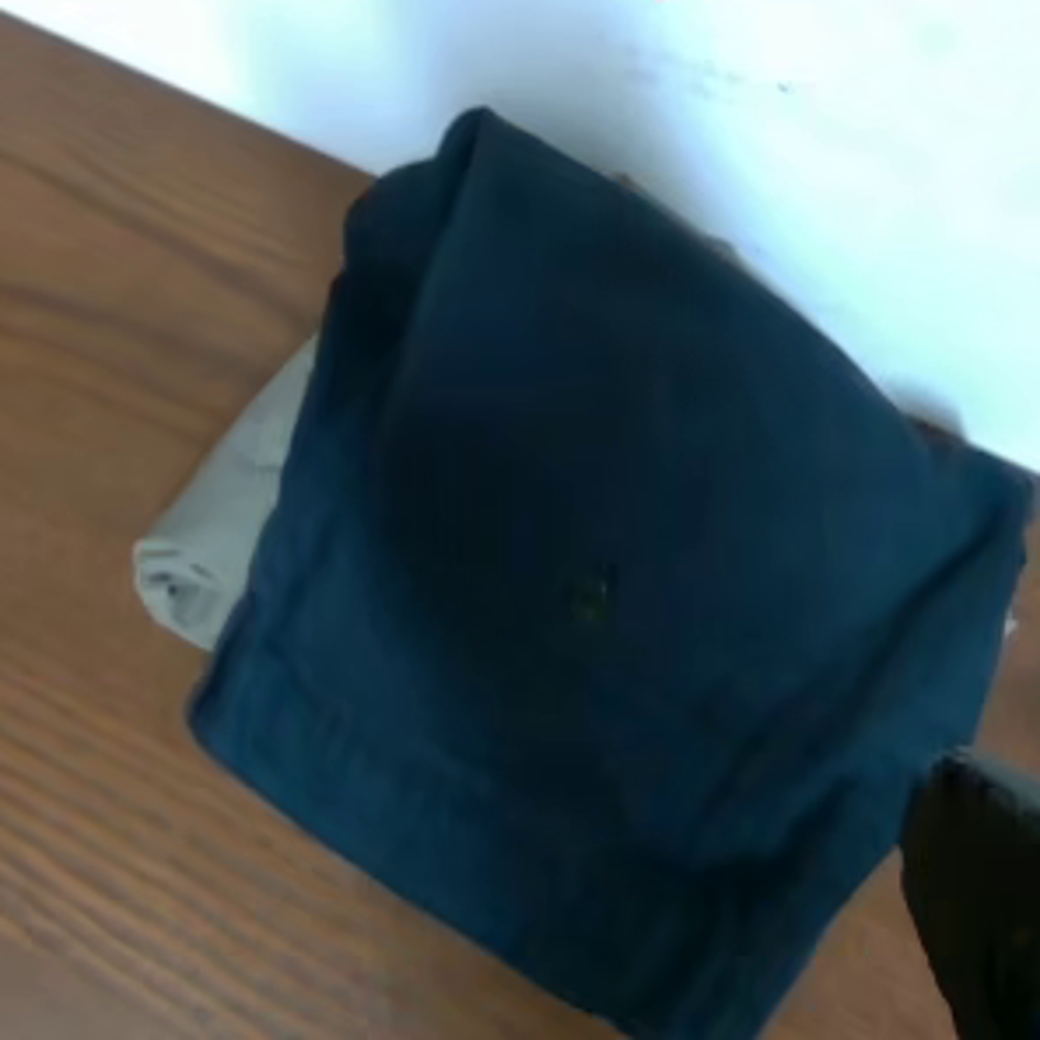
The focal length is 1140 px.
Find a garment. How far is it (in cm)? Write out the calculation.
Pixel: (597, 677)
Edge pixels: (379, 876), (780, 302)
Apparent size = √((780 − 379)² + (876 − 302)²) = 700 px
Actual size ≈ 24.9 cm
Distance from the camera = focal length × actual size / apparent size = 1140 × 24.9 / 700 = 40.6 cm
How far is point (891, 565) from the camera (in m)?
0.390
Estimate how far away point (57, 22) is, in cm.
55.6
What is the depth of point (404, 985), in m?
0.398
